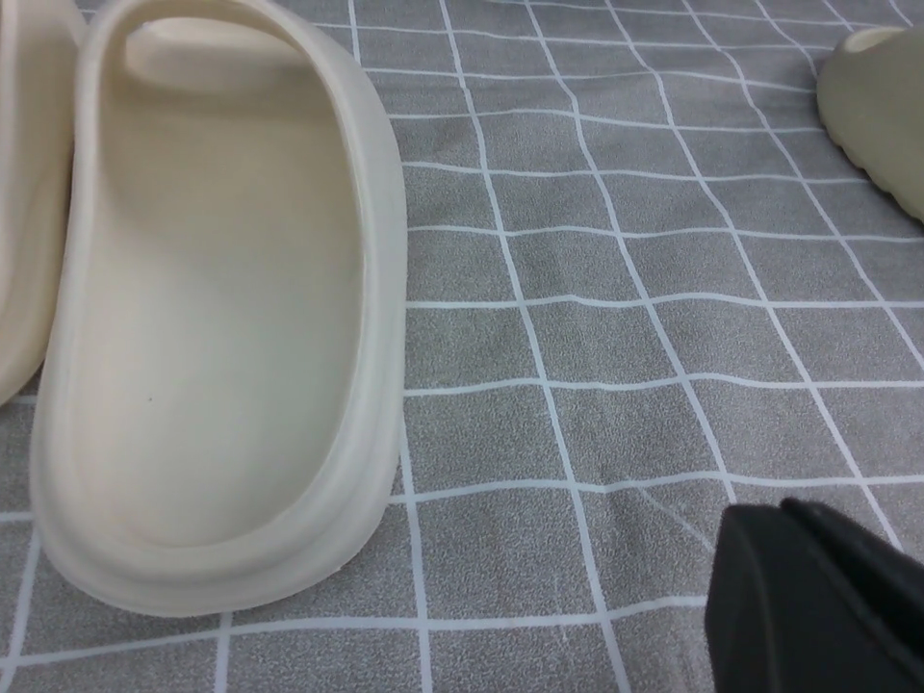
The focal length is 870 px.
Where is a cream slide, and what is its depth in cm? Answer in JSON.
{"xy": [222, 308], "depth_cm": 25.6}
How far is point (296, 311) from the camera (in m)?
0.258
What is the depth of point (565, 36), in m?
0.454
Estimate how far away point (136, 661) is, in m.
0.195
